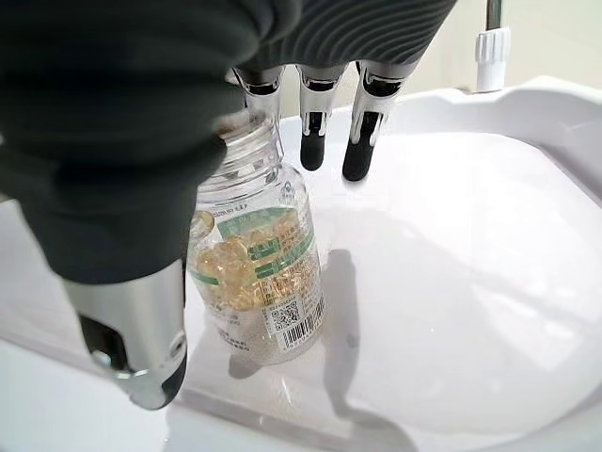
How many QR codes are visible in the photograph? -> One
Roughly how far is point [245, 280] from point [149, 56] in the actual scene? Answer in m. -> 0.082 m
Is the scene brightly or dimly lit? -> Brightly lit
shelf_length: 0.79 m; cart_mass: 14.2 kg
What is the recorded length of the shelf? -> 0.79 m
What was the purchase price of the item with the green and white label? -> The purchase price cannot be determined from the photograph.
